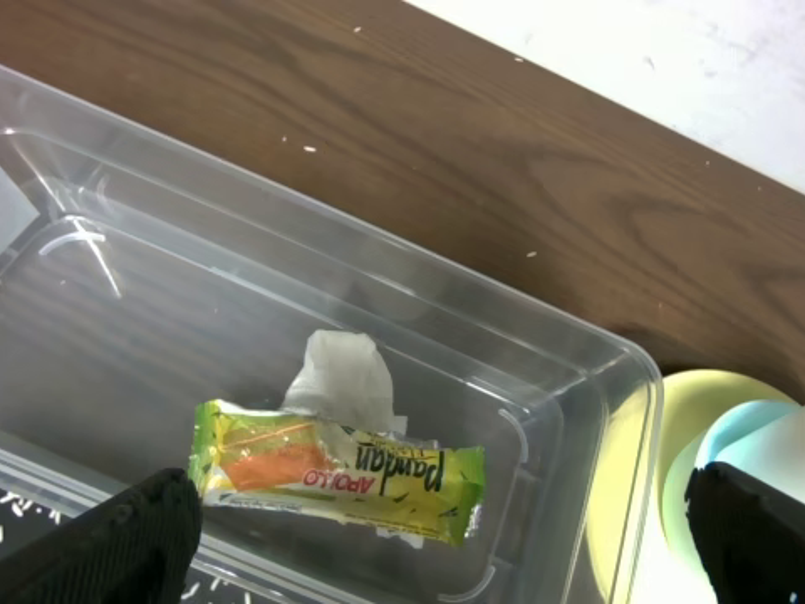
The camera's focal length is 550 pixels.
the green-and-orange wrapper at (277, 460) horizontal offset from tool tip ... Left: 7.2 centimetres.
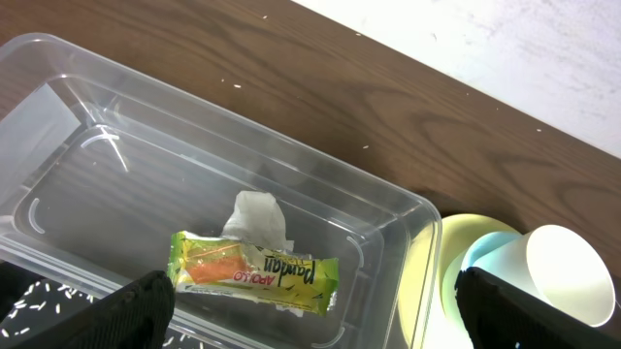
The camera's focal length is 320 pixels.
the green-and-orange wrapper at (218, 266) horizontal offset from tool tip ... Left: 7.2 centimetres.
